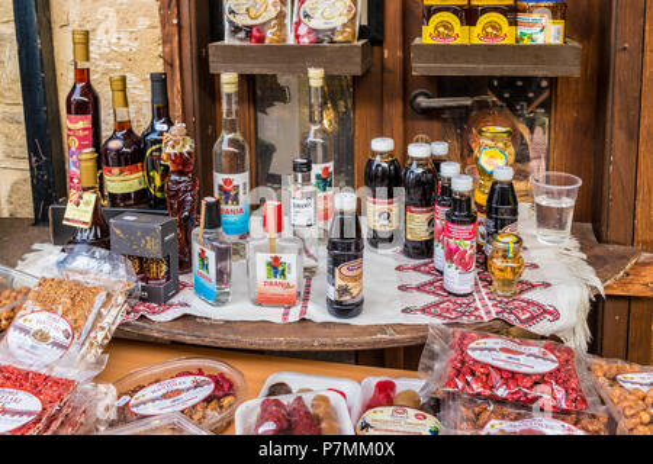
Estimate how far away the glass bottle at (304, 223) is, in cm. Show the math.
Edge pixels: (303, 158), (307, 272)
Actual span ≈ 24.5 cm
Apparent span = √((307 − 303)² + (272 − 158)²) = 114 px
Focal length ≈ 760 px
Depth = focal length × actual span / apparent span = 760 × 24.5 / 114 = 163.3 cm
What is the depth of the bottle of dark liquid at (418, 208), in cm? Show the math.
Edge pixels: (420, 142), (420, 259)
Actual span ≈ 26.3 cm
Apparent span = 259 − 142 = 117 px
Depth = focal length × actual span / apparent span = 760 × 26.3 / 117 = 170.8 cm
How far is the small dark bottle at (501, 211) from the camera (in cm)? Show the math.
Edge pixels: (507, 166), (488, 256)
Actual span ≈ 19.9 cm
Apparent span = √((507 − 488)² + (256 − 166)²) = 92 px
Depth = focal length × actual span / apparent span = 760 × 19.9 / 92 = 164.4 cm
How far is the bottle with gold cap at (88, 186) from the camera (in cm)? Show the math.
Edge pixels: (93, 149), (83, 244)
Actual span ≈ 20.9 cm
Apparent span = √((93 − 83)² + (244 − 149)²) = 96 px
Depth = focal length × actual span / apparent span = 760 × 20.9 / 96 = 165.5 cm
